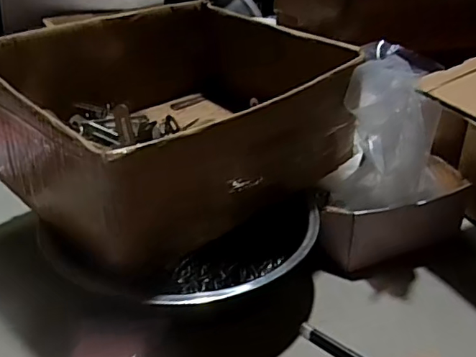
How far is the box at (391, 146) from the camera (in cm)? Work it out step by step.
Opposite edges: (389, 56), (388, 259)
Real span ~ 21.2 cm
Apparent span = sqrt((389 - 388)**2 + (259 - 56)**2) = 203 px
Focal length ~ 530 px
Depth = focal length * real span / apparent span = 530 * 21.2 / 203 = 55.3 cm
